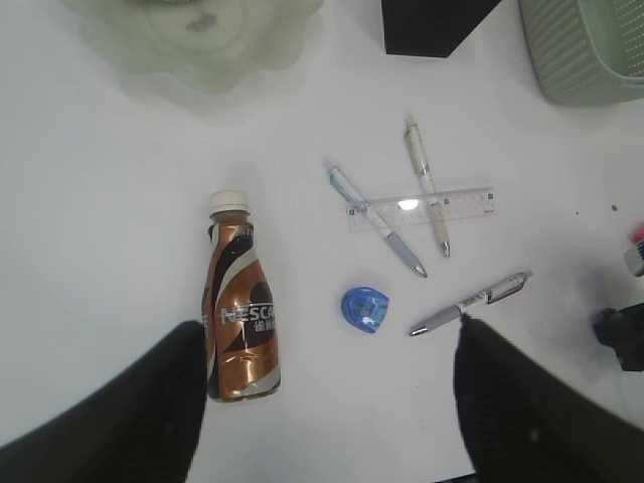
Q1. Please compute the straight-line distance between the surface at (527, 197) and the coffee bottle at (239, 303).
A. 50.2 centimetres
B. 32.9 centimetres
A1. B

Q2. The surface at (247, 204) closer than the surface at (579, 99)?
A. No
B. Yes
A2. B

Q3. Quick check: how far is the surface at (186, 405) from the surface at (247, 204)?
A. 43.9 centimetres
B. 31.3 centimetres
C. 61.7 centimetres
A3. B

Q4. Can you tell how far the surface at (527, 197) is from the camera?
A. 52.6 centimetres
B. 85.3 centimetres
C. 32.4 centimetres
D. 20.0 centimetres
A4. A

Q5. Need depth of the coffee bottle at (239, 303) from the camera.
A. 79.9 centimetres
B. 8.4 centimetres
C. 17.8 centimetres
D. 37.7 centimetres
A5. D

